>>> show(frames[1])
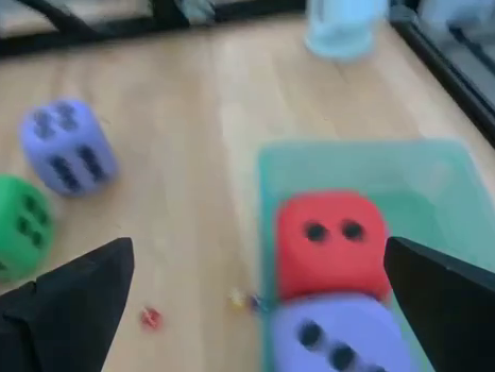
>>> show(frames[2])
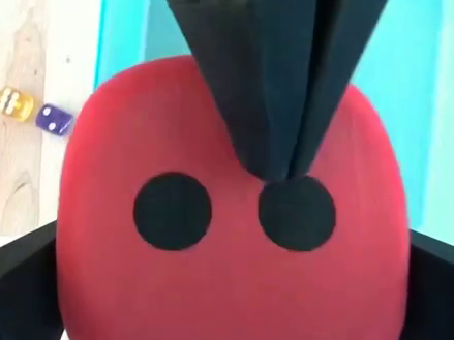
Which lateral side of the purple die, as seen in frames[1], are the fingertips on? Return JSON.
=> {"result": "right"}
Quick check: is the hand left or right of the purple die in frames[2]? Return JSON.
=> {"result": "right"}
